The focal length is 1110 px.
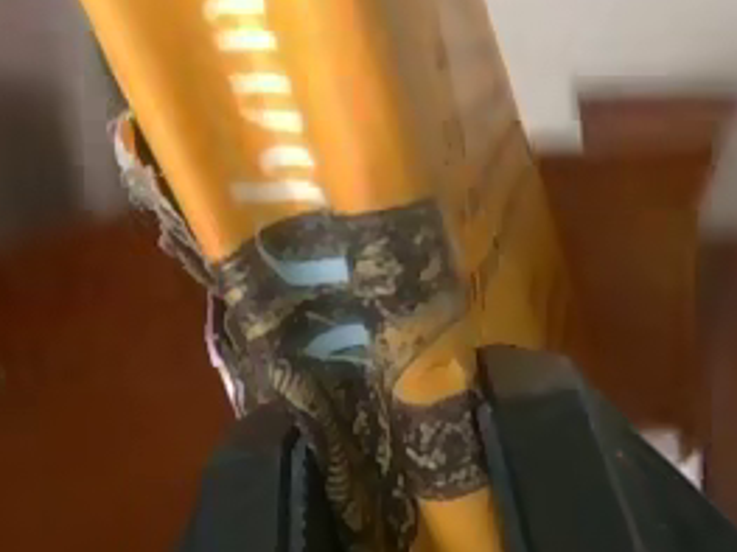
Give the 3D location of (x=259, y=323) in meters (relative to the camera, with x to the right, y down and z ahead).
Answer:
(-0.008, 0.004, 0.081)

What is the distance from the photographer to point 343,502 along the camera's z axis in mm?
85

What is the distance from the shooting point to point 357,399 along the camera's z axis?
8.2 centimetres

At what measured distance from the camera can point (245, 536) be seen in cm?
7.4

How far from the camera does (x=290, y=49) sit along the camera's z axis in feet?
0.247

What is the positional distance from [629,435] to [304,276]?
25 mm

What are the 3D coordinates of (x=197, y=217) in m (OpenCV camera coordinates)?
(-0.012, -0.004, 0.078)

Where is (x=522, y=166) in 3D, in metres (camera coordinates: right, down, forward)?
(0.019, -0.013, 0.137)

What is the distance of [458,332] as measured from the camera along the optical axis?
8.2 centimetres

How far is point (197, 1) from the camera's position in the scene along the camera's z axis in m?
0.074

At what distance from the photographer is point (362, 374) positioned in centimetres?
8.1

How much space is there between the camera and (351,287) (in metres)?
0.079

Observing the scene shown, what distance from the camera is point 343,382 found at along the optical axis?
0.082 m
